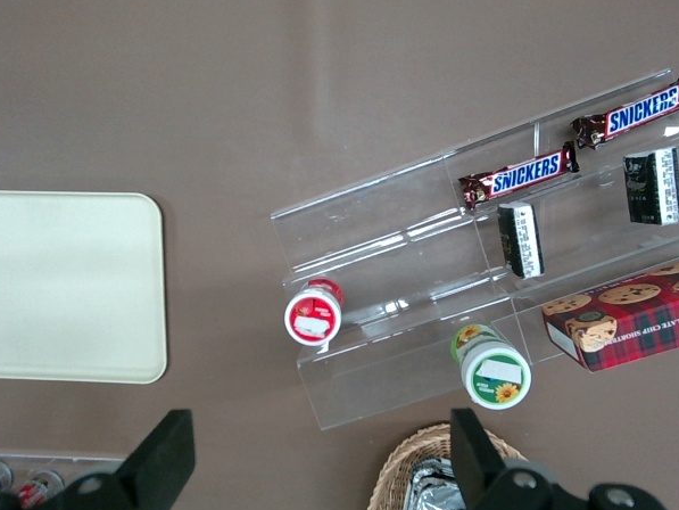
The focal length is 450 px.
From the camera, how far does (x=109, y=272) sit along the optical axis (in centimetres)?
61.8

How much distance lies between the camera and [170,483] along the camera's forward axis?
0.13 m

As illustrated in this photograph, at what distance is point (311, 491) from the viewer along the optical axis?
2.062 feet

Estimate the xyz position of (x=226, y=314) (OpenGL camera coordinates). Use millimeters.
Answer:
(-150, -80, -606)

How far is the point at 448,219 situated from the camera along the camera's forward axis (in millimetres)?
559

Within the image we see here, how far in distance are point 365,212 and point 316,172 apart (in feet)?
0.26

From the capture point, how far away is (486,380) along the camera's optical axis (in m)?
0.35

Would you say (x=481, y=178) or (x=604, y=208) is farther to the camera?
(x=604, y=208)

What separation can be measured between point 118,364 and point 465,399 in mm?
473

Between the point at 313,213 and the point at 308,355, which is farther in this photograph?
the point at 313,213

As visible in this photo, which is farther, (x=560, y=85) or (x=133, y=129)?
(x=133, y=129)

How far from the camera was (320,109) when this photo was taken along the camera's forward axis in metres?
0.56

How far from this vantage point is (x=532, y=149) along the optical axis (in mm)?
543

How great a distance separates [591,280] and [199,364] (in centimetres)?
51.6

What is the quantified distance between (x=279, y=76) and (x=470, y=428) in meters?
0.53

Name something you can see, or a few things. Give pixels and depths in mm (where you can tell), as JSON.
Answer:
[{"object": "tray", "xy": [71, 286], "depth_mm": 628}, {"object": "clear rack", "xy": [485, 263]}]

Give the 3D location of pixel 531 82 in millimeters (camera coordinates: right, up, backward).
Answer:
(229, 206, -535)

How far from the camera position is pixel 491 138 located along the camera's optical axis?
0.54 m
